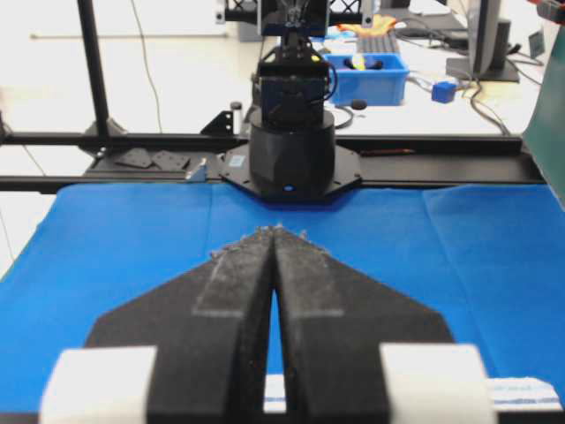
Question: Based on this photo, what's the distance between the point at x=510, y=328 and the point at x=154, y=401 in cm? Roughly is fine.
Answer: 56 cm

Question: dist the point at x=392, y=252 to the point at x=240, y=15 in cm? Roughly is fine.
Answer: 33 cm

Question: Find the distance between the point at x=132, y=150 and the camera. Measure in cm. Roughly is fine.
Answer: 91 cm

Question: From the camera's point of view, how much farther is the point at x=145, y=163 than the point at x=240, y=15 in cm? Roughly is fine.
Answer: 19 cm

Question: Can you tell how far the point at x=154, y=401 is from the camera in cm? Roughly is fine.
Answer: 8 cm

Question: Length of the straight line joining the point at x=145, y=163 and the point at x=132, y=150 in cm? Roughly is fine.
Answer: 6 cm

